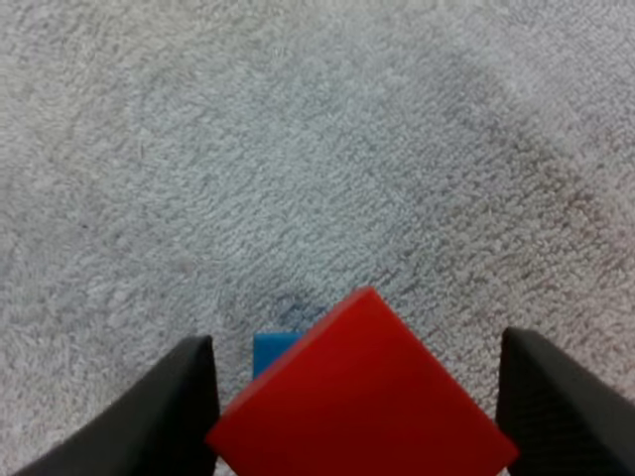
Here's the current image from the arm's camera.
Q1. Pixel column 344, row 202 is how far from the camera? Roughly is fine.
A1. Approximately 21 centimeters.

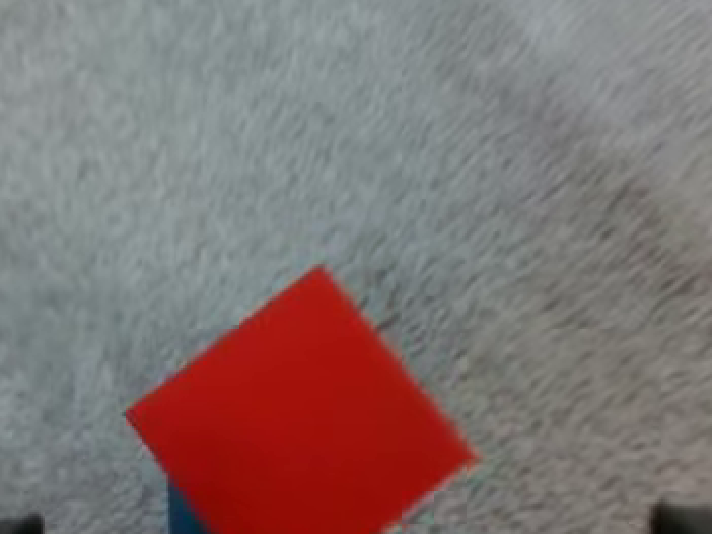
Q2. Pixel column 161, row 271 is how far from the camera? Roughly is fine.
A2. Approximately 28 centimeters.

